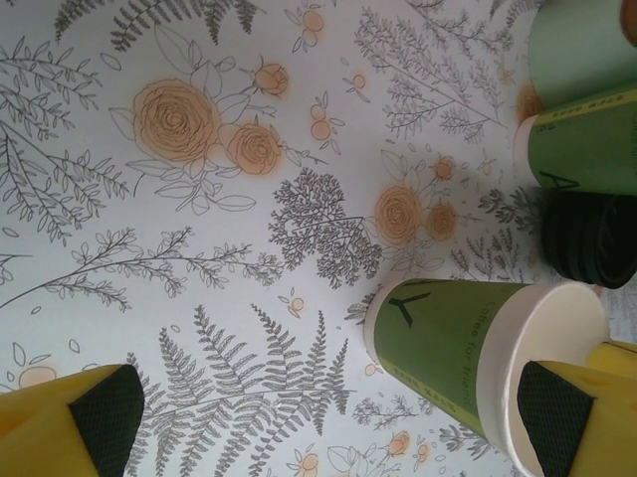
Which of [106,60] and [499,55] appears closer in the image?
[106,60]

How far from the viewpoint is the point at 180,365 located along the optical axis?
19.4cm

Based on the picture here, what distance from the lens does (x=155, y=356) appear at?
188 mm

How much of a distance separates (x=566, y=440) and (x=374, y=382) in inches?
7.51

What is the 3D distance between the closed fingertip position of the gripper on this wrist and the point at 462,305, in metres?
0.12

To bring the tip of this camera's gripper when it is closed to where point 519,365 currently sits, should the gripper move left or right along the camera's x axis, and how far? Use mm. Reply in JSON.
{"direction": "right", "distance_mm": 77}

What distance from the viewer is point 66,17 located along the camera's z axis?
0.531 feet

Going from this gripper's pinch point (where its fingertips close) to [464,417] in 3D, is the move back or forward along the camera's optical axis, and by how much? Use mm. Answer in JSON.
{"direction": "forward", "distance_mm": 87}

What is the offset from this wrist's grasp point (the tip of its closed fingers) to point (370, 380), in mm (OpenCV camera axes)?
(31, 60, 164)

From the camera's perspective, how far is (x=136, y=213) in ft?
0.59

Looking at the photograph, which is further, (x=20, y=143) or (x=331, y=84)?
(x=331, y=84)

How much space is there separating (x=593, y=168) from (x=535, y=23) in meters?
0.14

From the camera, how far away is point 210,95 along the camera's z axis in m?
0.19

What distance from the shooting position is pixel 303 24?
21.7 centimetres

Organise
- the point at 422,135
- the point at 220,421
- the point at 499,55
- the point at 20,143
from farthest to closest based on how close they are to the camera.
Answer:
the point at 499,55
the point at 422,135
the point at 220,421
the point at 20,143

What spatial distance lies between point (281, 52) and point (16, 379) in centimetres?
19.9

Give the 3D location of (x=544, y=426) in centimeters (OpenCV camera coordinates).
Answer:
(4.9, 4.1, 8.4)

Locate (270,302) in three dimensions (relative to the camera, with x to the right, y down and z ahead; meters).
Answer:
(-0.029, 0.036, 0.217)

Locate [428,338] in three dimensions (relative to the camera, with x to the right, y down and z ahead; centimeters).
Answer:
(5.5, 5.1, 19.8)

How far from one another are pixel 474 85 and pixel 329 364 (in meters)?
0.23

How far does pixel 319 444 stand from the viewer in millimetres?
240

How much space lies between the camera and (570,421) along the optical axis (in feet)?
0.25

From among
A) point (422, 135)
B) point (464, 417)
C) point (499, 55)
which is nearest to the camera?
point (464, 417)

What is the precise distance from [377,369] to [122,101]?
215 mm

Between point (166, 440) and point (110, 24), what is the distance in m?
0.20

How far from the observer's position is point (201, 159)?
0.636 ft

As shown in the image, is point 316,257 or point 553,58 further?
point 553,58
